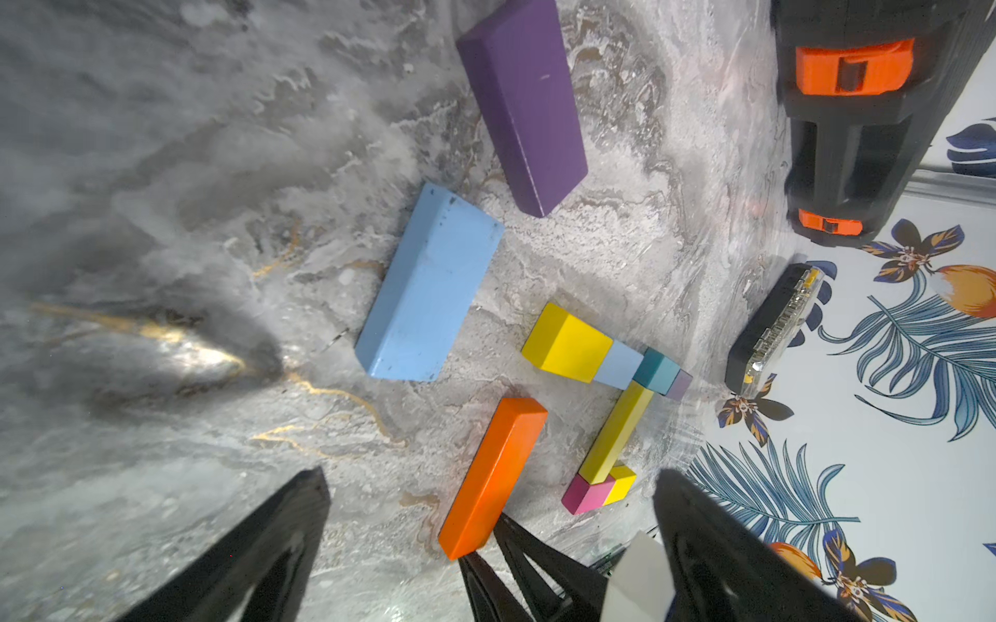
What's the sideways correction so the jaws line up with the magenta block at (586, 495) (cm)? I'd say 8.1 cm to the right.
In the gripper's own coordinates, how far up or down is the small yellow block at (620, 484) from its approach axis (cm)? The gripper should go 23.0 cm down.
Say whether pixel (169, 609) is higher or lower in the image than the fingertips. Pixel (169, 609) is lower in the image.
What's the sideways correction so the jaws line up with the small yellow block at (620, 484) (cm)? I'd say 13.2 cm to the right.
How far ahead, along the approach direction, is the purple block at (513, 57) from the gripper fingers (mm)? Looks like 56 mm.
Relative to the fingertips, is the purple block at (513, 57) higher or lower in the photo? In the photo, the purple block at (513, 57) appears higher than the fingertips.
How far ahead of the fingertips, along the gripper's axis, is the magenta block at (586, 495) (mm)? The magenta block at (586, 495) is 128 mm ahead.
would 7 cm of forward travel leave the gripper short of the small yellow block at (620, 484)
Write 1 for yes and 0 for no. 1
